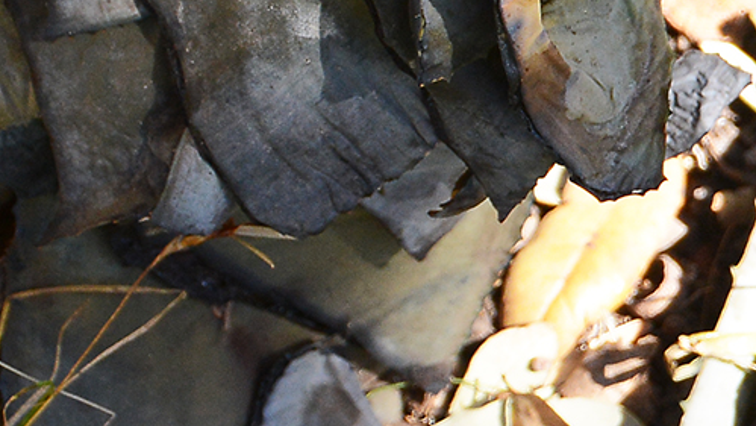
<question>What's the distance between the brown withered leaf at (576,47) and the fallen dried leaf at (591,256)?
A: 52mm B: 83mm C: 33mm D: 132mm</question>
<answer>D</answer>
<question>How far is the fallen dried leaf at (591,256) from where the picture was taken?
A: 253mm B: 1154mm C: 420mm D: 696mm</question>
<answer>C</answer>
<question>Please tell me the depth of the brown withered leaf at (576,47) as seen from the camera.
A: 303mm B: 140mm C: 206mm D: 445mm</question>
<answer>A</answer>
<question>How far does the camera sit from pixel (546,300)?
A: 417mm B: 1051mm C: 662mm</question>
<answer>A</answer>
<question>Which is nearer to the camera, would you say: pixel (505,370) or pixel (331,134)?
A: pixel (505,370) B: pixel (331,134)</question>
<answer>B</answer>
<question>What distance is there between pixel (165,413) and pixel (505,370)?
A: 48mm B: 200mm C: 98mm D: 407mm</question>
<answer>C</answer>
